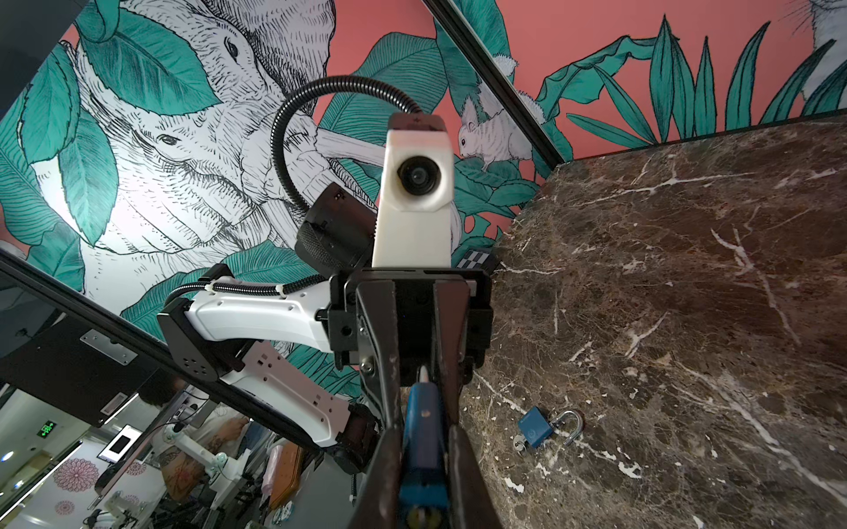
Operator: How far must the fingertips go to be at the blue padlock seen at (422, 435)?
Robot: 1.6 cm
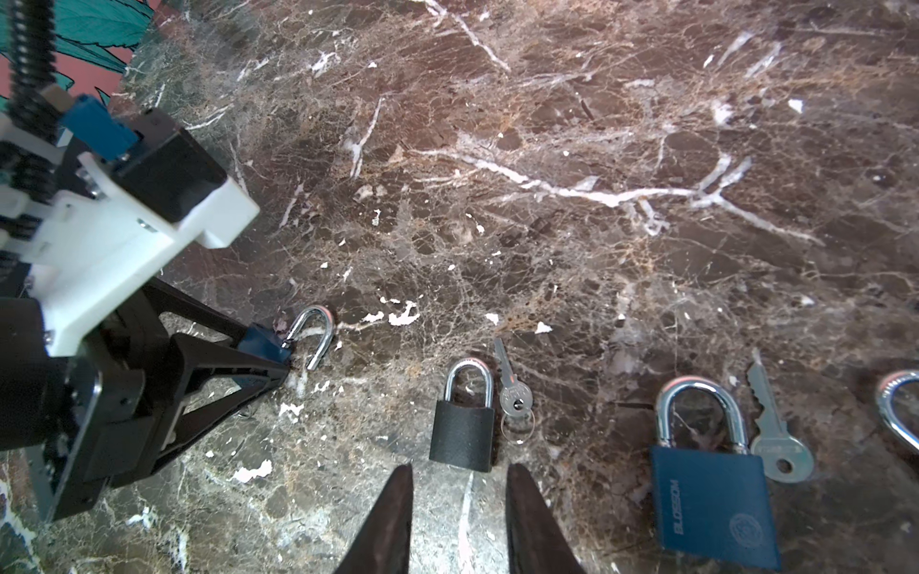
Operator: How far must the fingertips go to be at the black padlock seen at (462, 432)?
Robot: 6.6 cm
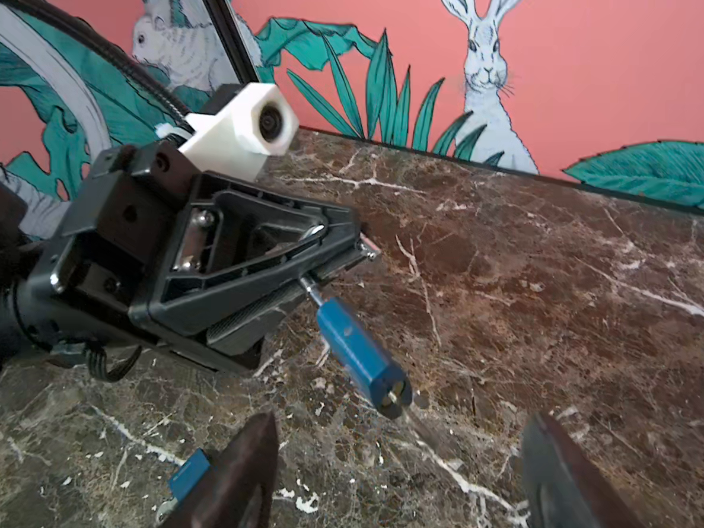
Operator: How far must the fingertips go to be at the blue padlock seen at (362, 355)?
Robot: 3.8 cm
